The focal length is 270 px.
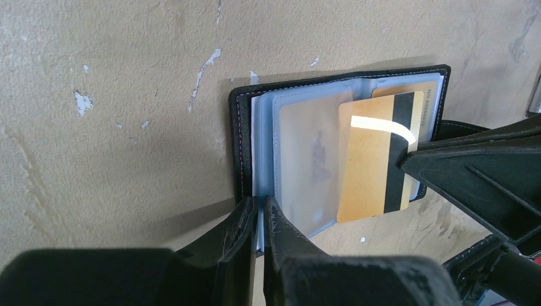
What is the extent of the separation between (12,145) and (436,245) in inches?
14.19

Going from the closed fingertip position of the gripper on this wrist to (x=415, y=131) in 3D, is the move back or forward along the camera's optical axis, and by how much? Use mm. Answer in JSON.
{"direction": "forward", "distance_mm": 31}

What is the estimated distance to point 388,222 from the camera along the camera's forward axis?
23.7 cm

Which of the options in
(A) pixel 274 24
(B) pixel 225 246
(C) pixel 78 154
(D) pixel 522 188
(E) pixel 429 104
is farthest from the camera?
(E) pixel 429 104

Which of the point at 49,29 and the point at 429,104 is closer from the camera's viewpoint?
the point at 49,29

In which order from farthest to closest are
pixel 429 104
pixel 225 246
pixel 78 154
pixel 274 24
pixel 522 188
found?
pixel 429 104 → pixel 522 188 → pixel 274 24 → pixel 78 154 → pixel 225 246

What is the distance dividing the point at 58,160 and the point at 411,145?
0.623 ft

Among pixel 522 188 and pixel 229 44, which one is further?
pixel 522 188

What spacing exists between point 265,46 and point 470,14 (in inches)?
6.81

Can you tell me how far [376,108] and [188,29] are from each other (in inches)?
4.30

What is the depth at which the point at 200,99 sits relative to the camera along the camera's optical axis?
0.123 meters

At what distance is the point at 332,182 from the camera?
16.7 centimetres

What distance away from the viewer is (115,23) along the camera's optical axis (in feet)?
0.323

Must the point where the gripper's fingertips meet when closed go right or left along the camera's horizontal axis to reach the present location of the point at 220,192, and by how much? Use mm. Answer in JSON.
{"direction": "left", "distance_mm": 21}

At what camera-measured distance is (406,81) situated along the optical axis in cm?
17.1

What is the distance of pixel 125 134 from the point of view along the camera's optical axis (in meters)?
0.112

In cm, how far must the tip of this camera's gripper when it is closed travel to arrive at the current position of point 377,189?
8.5

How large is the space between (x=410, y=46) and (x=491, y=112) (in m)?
0.154

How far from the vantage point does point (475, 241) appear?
36.6 centimetres

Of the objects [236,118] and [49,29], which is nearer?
[49,29]

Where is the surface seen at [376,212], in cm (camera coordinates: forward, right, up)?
(19.2, 7.1, -4.0)

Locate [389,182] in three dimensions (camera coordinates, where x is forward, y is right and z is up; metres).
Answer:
(0.185, 0.078, -0.018)

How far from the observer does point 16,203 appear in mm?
101

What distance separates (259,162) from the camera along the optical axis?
138mm

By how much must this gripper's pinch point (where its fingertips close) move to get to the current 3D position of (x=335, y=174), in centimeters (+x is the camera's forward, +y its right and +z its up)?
(1.8, 4.5, 1.3)

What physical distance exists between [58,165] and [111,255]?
0.314 ft

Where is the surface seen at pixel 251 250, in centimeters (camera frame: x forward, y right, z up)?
(11.4, -1.0, -3.9)
